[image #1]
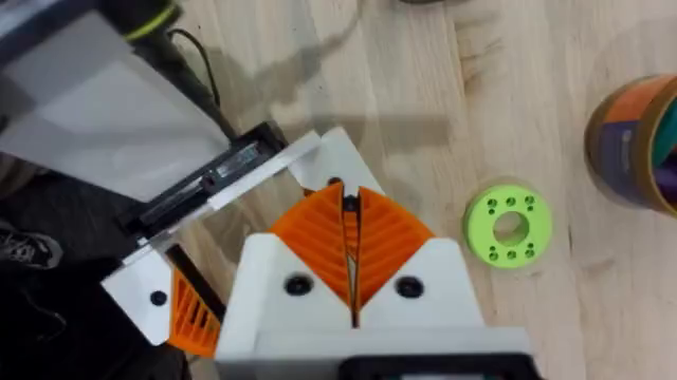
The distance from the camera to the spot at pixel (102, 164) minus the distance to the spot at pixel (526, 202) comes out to -23.7 centimeters.
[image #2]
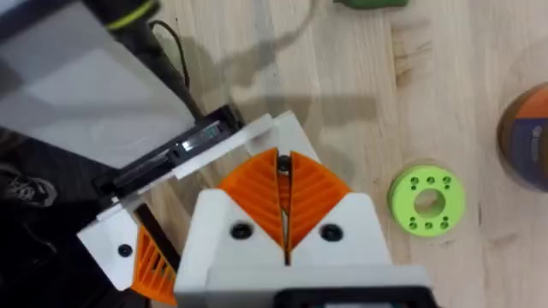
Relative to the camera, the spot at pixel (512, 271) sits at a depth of 42.2 centimeters.
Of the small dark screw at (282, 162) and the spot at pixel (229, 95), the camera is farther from the spot at pixel (229, 95).
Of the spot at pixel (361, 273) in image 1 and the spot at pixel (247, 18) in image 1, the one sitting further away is the spot at pixel (247, 18) in image 1.
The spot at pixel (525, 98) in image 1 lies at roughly 40.6 centimeters from the camera.
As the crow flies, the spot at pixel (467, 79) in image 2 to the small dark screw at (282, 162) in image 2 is 31.7 centimeters.
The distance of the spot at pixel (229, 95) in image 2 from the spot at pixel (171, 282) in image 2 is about 22.9 centimeters.
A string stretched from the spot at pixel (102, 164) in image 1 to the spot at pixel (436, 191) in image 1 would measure 32.6 centimeters.
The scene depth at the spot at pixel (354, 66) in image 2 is 38.1 centimeters.
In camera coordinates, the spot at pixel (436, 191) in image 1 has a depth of 42.1 centimeters.
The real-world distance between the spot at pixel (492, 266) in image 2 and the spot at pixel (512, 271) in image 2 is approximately 2.8 centimeters.
